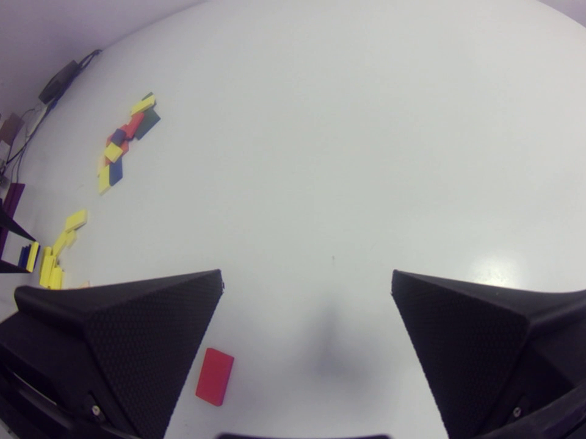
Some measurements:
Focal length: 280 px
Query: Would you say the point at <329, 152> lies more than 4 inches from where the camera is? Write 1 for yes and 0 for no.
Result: 1
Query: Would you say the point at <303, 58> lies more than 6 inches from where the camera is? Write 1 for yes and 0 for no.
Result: 1
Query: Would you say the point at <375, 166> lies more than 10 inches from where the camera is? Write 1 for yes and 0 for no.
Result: 0
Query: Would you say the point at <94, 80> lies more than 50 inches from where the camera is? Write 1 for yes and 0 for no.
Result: 0
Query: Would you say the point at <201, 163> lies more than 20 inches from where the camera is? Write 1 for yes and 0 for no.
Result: 0
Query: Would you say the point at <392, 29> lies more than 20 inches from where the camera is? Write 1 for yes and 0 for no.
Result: 0
